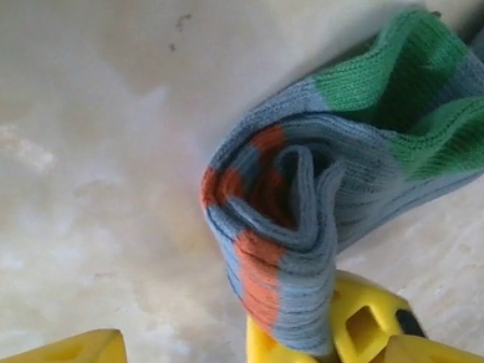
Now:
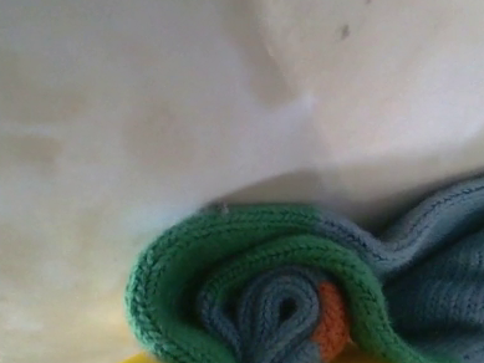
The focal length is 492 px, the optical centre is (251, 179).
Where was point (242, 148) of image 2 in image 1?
[138, 120]
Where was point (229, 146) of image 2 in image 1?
[130, 120]
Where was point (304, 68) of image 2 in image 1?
[158, 70]
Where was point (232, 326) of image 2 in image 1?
moved
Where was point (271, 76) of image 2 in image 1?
[140, 77]
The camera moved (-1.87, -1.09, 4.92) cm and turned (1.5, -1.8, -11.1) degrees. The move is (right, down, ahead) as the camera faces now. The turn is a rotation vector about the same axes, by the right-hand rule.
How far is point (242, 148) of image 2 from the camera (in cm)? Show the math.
Same point in image 1: (138, 120)
Lens distortion: small
Corrected for the turn = (138, 120) rotated by (-1.5, 1.8, 11.1) degrees = (166, 114)
Parallax in x = 166 − 242 = -76 px
Pixels from centre = 166 − 251 = -85 px
Depth = (focal length × move right − pixels from centre × move ahead) ÷ parallax = (492 × (-1.87) − (-85) × 4.92) ÷ (-76) = (-920.04 − (-418.2)) ÷ (-76) = -501.84 ÷ (-76) = 6.6 cm
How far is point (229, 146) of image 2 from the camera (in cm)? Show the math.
Same point in image 1: (130, 120)
Lens distortion: small
Corrected for the turn = (130, 120) rotated by (-1.5, 1.8, 11.1) degrees = (159, 113)
Parallax in x = 159 − 229 = -70 px
Pixels from centre = 159 − 251 = -92 px
Depth = (focal length × move right − pixels from centre × move ahead) ÷ parallax = (492 × (-1.87) − (-92) × 4.92) ÷ (-70) = (-920.04 − (-452.64)) ÷ (-70) = -467.4 ÷ (-70) = 6.7 cm
